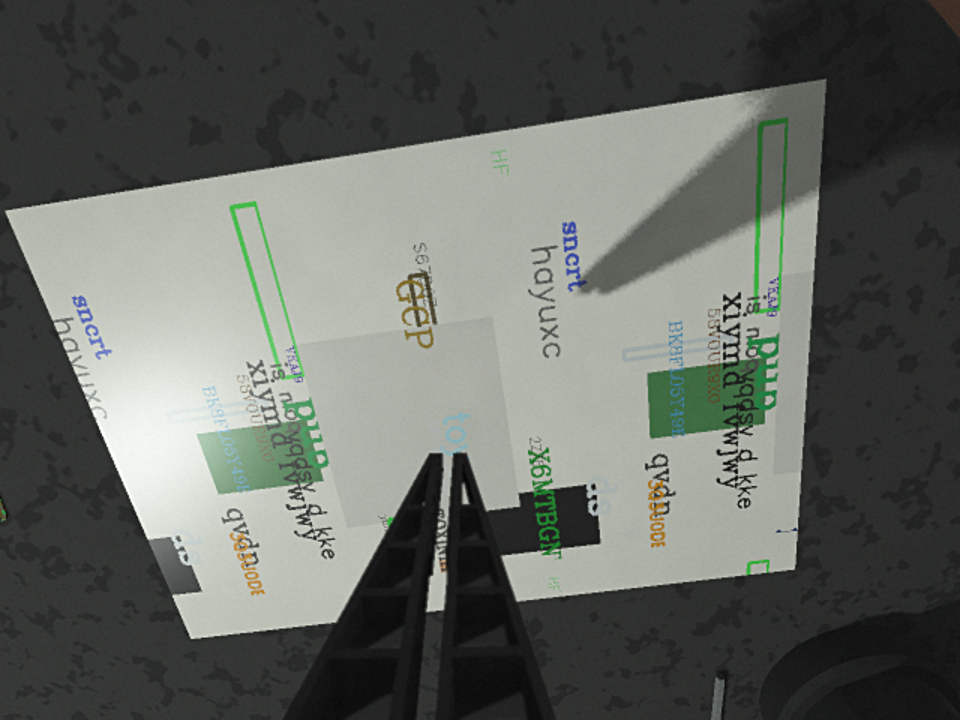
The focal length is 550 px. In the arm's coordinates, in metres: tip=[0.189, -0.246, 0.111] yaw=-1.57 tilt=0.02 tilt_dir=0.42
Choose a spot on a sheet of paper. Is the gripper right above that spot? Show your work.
Sheet of paper: pixel (450, 332)
Spot straight below the gripper: (457, 379)
Error right in the picture: about -0.002 m
Error up in the picture: about 0.020 m
Picture right, in the arm's axes = (cos(yaw), sin(yaw)) = (cos(-1.57), sin(-1.57)) = (0.001, -1.000)
Picture up, in the arm's axes = (-sin(yaw), cos(yaw)) = (1.000, 0.001)
Move = error right * picture right + error up * picture up = -0.002 * (0.001, -1.000) + 0.020 * (1.000, 0.001) = (0.020, 0.002) m
Target = tip + move = (0.189, -0.246) + (0.020, 0.002) = (0.209, -0.244) m
Distance to move = sqrt(0.020^2 + 0.002^2) = 0.02010 m
Lined up (within 0.02 m)? 0.02010 >= 0.02, so no
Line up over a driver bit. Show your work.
Driver bit: pixel (717, 696)
Spot straight below the gripper: (457, 379)
Error right in the picture: about 0.130 m
Error up in the picture: about -0.177 m
Picture right, in the arm's axes = (cos(yaw), sin(yaw)) = (cos(-1.57), sin(-1.57)) = (0.001, -1.000)
Picture up, in the arm's axes = (-sin(yaw), cos(yaw)) = (1.000, 0.001)
Move = error right * picture right + error up * picture up = 0.130 * (0.001, -1.000) + (-0.177) * (1.000, 0.001) = (-0.177, -0.130) m
Target = tip + move = (0.189, -0.246) + (-0.177, -0.130) = (0.012, -0.376) m
Distance to move = sqrt((-0.177)^2 + (-0.130)^2) = 0.220 m
Lined up before the move (within 0.02 m)? 0.220 >= 0.02, so no
